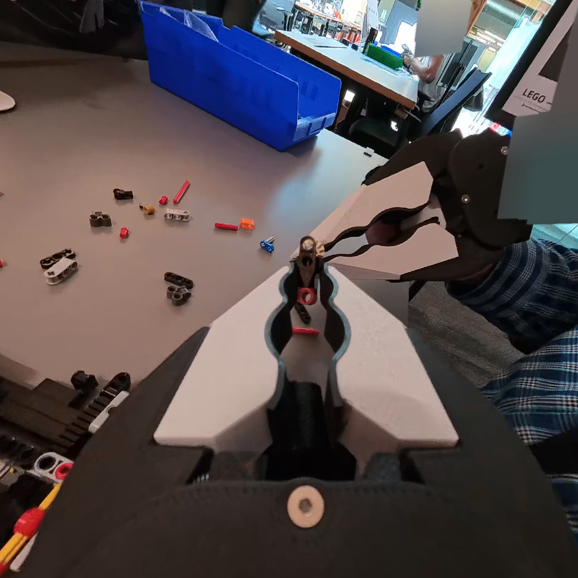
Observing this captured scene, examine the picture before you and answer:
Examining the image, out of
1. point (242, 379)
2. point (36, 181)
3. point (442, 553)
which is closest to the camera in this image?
point (442, 553)

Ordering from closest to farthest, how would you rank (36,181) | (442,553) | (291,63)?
(442,553)
(36,181)
(291,63)

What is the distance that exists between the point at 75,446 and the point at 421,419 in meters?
0.163

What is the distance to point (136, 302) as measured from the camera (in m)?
0.228

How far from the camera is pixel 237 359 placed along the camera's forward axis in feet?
0.272

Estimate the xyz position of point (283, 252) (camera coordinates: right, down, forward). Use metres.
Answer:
(-0.005, -0.038, 0.325)

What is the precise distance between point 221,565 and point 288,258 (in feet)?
0.946

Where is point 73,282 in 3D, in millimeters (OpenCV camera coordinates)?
(-153, -4, 225)

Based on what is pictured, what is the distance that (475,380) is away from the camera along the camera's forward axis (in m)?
1.345

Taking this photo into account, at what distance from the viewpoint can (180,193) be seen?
33.5 cm

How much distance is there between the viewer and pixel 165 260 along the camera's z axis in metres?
0.267

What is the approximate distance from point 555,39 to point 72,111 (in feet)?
2.603

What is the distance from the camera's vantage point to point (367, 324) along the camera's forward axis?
94mm

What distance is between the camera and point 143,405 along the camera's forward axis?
0.072 meters

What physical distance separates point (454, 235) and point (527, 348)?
231 mm

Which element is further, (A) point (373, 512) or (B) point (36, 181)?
(B) point (36, 181)

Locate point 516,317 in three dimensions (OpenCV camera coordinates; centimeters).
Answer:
(23.4, 2.9, 29.1)

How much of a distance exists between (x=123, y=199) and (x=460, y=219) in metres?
0.298

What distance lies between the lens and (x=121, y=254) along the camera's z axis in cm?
25.7

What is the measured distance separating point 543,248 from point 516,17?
6.576 metres

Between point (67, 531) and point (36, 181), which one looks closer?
point (67, 531)

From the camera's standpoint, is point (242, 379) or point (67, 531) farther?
point (242, 379)

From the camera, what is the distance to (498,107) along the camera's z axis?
0.618 meters
